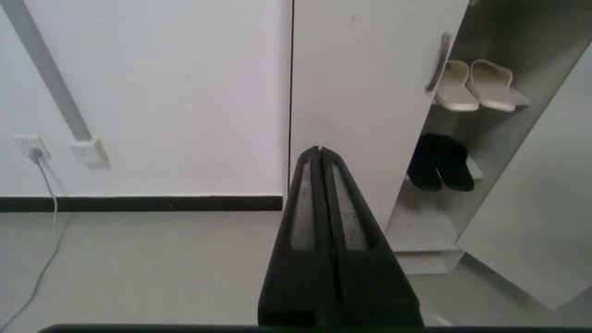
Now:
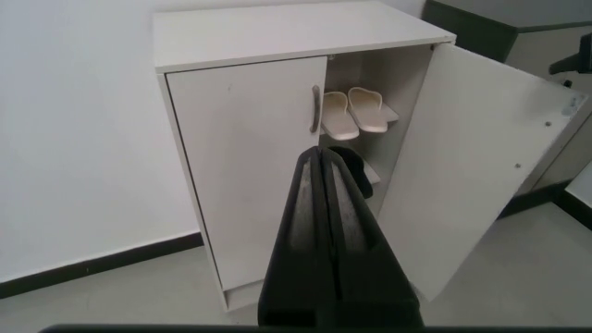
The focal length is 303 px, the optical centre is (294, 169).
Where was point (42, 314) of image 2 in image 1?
[132, 236]
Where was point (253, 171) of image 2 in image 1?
[356, 124]
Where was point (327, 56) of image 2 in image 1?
[470, 1]
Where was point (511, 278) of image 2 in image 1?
out of view
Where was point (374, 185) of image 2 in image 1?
[476, 181]
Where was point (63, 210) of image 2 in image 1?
[167, 146]
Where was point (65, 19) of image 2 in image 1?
out of view
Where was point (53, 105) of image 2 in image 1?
[181, 43]
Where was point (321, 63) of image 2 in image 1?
[461, 6]
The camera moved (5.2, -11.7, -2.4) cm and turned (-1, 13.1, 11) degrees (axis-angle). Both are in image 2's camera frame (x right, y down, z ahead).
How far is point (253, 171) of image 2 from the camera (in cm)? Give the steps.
Same point in image 1: (356, 124)
Lens distortion: small
With the camera's turn undone = (356, 124) rotated by (1, -13.1, -11) degrees = (276, 115)
Disparity in y = 115 - 171 = -56 px
Pixels from centre = 115 - 169 = -54 px
Depth = (focal length * move down - pixels from centre * move ahead) / disparity = (303 * (-11.7) - (-54) * (-2.4)) / (-56) = (-3545.1 - 129.6) / (-56) = -3674.7 / (-56) = 65.6 cm
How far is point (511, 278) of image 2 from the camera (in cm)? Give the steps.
Same point in image 1: out of view, so can't triangulate
Estimated depth: about 117.9 cm
